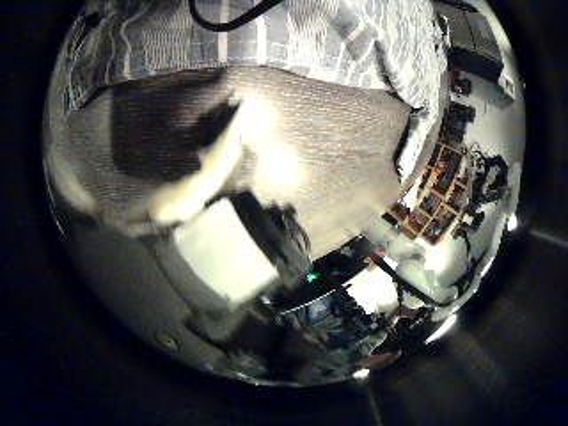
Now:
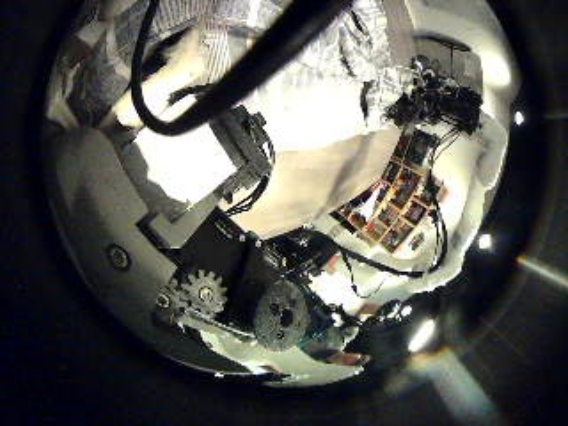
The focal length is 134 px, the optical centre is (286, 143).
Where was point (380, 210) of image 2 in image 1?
[423, 198]
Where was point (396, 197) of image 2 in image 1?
[439, 182]
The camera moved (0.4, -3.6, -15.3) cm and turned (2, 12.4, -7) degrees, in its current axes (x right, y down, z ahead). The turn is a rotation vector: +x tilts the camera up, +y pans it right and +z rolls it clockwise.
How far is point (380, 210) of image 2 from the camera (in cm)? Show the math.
Same point in image 1: (423, 198)
Lens distortion: too large to triangulate
Depth by eye ~ 190.5 cm
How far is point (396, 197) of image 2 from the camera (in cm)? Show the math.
Same point in image 1: (439, 182)
Lens distortion: too large to triangulate
Depth by eye ~ 182.6 cm
